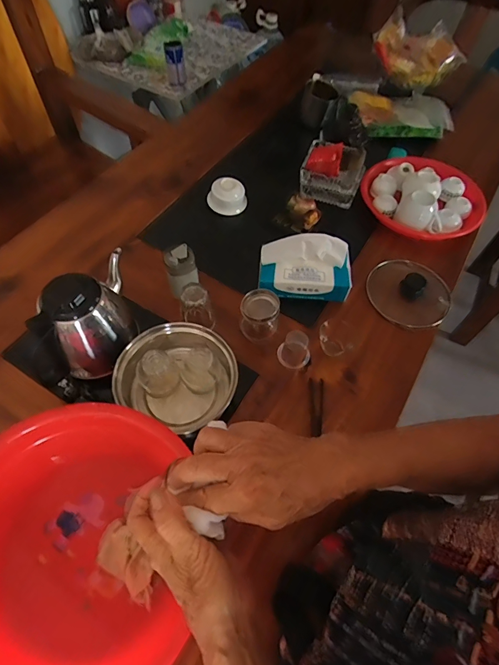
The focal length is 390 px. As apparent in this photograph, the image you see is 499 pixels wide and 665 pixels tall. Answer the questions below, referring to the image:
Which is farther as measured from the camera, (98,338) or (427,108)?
(427,108)

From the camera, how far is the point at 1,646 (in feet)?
1.29

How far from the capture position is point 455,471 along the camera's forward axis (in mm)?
317

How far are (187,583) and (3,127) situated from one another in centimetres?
143.6

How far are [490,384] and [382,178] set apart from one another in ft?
3.19

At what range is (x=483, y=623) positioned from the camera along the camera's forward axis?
0.670 ft

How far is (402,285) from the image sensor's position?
2.235 feet

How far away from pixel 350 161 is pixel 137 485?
0.74 m

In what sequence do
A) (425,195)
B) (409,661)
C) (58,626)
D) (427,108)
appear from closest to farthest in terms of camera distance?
(409,661), (58,626), (425,195), (427,108)

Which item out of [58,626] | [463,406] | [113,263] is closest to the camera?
[58,626]

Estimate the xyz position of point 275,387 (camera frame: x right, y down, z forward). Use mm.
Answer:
(41, 86, 610)

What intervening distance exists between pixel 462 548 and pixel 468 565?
13 millimetres

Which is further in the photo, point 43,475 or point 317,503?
point 43,475

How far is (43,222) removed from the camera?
0.77 metres

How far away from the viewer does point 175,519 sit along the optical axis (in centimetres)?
28.5

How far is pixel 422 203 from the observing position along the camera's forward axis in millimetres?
744

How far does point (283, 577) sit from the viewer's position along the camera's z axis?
0.38 meters

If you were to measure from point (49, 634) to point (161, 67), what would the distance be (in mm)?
1607

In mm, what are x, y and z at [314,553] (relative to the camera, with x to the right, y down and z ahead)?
(69, 235, 411)

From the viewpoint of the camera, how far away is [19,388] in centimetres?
59.5

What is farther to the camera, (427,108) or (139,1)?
(139,1)

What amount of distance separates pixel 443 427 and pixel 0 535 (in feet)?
1.67

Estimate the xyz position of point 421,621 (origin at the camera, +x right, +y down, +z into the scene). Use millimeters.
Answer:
(114, 192, 256)
